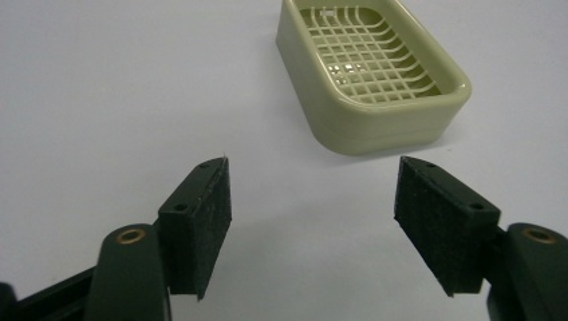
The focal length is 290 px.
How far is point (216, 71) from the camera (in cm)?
18.9
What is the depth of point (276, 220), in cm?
13.7
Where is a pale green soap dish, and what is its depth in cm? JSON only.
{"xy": [383, 87], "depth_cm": 17.6}
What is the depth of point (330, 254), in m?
0.13
